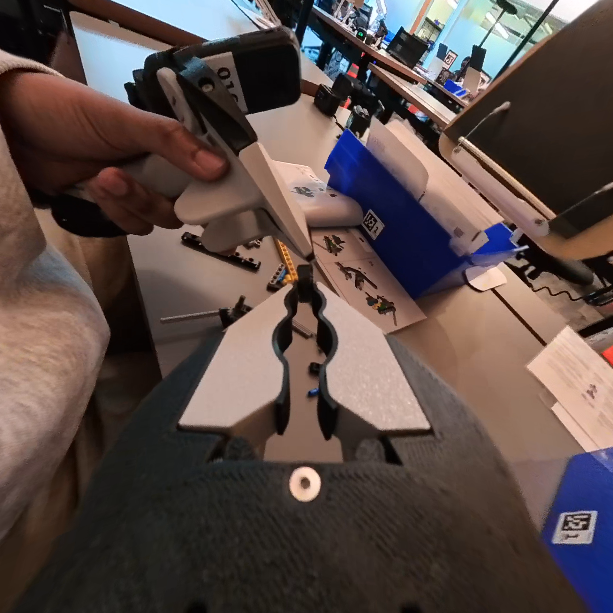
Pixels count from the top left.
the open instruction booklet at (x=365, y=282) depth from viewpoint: 357 millimeters
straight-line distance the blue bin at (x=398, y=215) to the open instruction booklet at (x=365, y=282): 107 millimeters
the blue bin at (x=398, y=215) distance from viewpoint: 366 millimeters
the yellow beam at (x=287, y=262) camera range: 311 millimeters
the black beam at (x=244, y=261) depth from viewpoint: 288 millimeters
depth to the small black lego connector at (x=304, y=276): 137 millimeters
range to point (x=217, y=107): 133 millimeters
